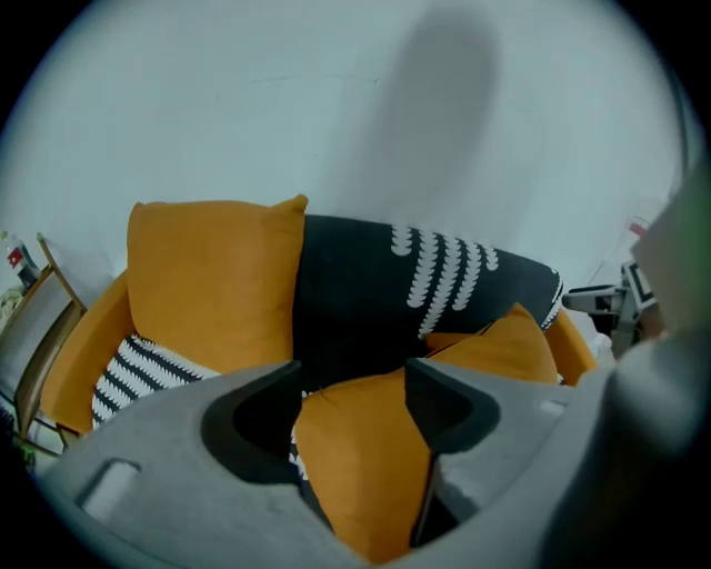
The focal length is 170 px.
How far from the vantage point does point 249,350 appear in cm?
25.1

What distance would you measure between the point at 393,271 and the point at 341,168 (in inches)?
9.70

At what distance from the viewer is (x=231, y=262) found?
0.744 feet

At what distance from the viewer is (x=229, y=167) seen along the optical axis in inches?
11.32

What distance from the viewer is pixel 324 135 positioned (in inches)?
10.35

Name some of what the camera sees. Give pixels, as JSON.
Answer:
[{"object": "cushion", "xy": [367, 467]}]

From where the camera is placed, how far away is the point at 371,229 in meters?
0.35

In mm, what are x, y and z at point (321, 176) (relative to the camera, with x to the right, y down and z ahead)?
(-71, -219, 314)

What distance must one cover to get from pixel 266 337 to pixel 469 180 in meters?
0.52

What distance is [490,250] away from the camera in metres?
0.38

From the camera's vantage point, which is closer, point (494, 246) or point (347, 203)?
point (347, 203)

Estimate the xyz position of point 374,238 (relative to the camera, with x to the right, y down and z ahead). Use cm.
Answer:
(4.1, -9.1, 34.9)

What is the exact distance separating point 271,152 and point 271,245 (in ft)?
0.72

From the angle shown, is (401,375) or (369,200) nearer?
(401,375)

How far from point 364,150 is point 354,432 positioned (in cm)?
46.1

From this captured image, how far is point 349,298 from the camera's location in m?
0.39

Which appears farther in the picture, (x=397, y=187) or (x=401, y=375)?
(x=397, y=187)

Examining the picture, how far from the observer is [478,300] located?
40.3 centimetres
